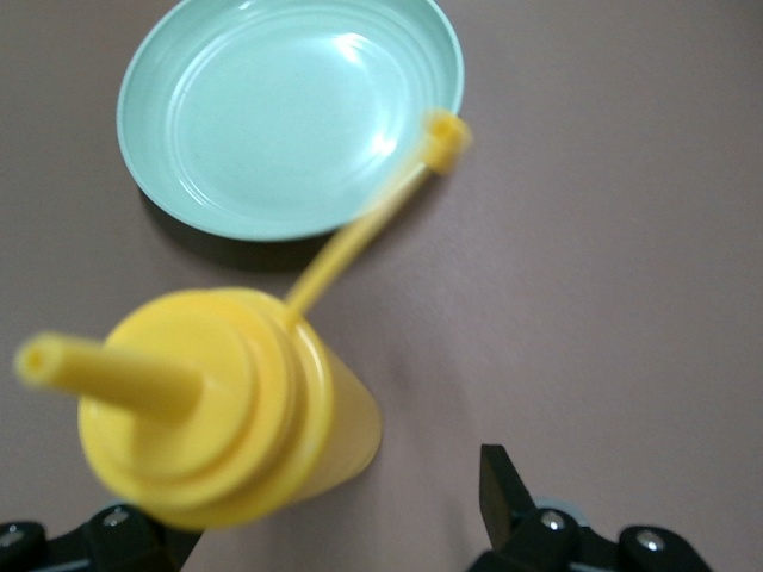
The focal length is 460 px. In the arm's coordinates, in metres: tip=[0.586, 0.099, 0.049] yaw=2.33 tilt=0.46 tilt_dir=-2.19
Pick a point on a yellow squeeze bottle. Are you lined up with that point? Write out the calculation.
Yellow squeeze bottle: pixel (227, 405)
Spot straight below the gripper: (354, 456)
Error right in the image ≈ -0.010 m
Error up in the image ≈ 0.010 m
Image right, in the arm's axes = (cos(yaw), sin(yaw)) = (cos(2.33), sin(2.33)) = (-0.688, 0.725)
Image up, in the arm's axes = (-sin(yaw), cos(yaw)) = (-0.725, -0.688)
Move = error right × image right + error up × image up = -0.010 × (-0.688, 0.725) + 0.010 × (-0.725, -0.688) = (0.000, -0.014) m
New position = tip + move = (0.586, 0.099) + (0.000, -0.014) = (0.586, 0.085) m
Length of the move = √(0.000² + (-0.014)²) = 0.014 m
Lined up (within 0.02 m)? 0.014 < 0.02, so yes
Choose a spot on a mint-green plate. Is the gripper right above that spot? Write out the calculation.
Mint-green plate: pixel (286, 107)
Spot straight below the gripper: (354, 456)
Error right in the image ≈ -0.052 m
Error up in the image ≈ 0.200 m
Image right, in the arm's axes = (cos(yaw), sin(yaw)) = (cos(2.33), sin(2.33)) = (-0.688, 0.725)
Image up, in the arm's axes = (-sin(yaw), cos(yaw)) = (-0.725, -0.688)
Move = error right × image right + error up × image up = -0.052 × (-0.688, 0.725) + 0.200 × (-0.725, -0.688) = (-0.109, -0.175) m
New position = tip + move = (0.586, 0.099) + (-0.109, -0.175) = (0.477, -0.076) m
Length of the move = √((-0.109)² + (-0.175)²) = 0.206 m
Lined up (within 0.02 m)? 0.206 ≥ 0.02, so no
